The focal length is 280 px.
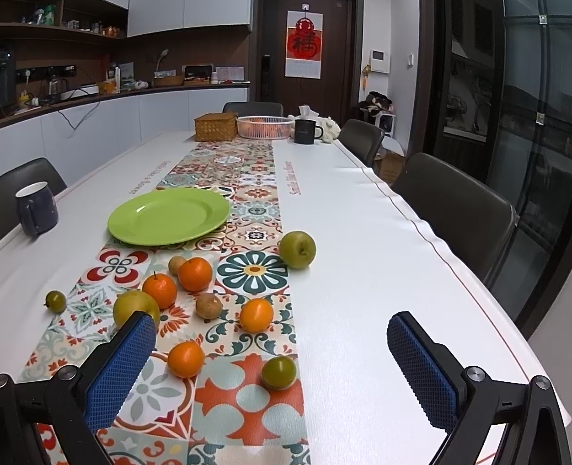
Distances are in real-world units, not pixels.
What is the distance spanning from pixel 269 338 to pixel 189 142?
1.008 m

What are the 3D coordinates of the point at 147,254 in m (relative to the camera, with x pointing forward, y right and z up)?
(0.376, -0.202, -0.033)

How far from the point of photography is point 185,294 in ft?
1.027

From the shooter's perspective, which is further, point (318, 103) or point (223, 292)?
point (318, 103)

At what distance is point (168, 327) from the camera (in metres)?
0.266

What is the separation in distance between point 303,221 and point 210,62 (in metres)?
2.199

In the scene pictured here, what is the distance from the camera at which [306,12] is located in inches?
79.34

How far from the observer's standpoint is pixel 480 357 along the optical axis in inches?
9.46

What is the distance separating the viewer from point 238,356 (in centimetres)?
24.5

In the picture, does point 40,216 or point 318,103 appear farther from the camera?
point 318,103

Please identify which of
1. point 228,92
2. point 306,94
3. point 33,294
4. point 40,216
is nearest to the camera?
point 33,294

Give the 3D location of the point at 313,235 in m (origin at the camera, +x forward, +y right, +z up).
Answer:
(0.455, 0.045, -0.005)

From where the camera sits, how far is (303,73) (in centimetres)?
231.2

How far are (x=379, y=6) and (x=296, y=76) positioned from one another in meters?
1.092

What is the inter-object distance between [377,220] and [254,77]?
6.994 feet

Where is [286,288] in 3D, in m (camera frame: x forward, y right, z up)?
(0.340, 0.001, -0.068)

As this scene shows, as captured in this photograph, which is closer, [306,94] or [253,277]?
[253,277]

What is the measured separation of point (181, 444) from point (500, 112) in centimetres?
170.0

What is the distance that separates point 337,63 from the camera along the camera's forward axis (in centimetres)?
228.0

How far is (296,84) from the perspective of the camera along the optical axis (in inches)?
92.90

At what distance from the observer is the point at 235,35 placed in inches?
76.34

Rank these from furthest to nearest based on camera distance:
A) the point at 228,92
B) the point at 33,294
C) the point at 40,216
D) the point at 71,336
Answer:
the point at 228,92
the point at 40,216
the point at 33,294
the point at 71,336

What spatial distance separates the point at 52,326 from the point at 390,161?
2240mm
